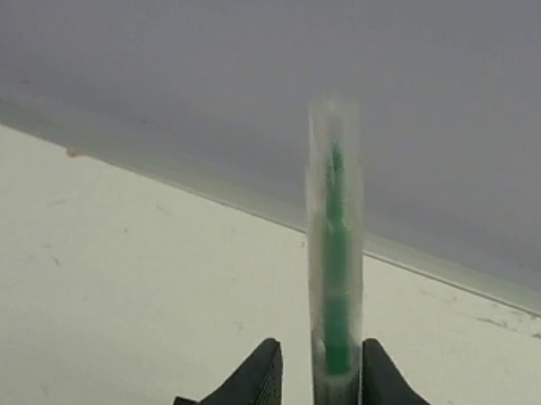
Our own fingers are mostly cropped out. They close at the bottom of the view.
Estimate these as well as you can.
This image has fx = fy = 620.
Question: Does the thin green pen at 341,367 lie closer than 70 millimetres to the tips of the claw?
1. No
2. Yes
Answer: 2

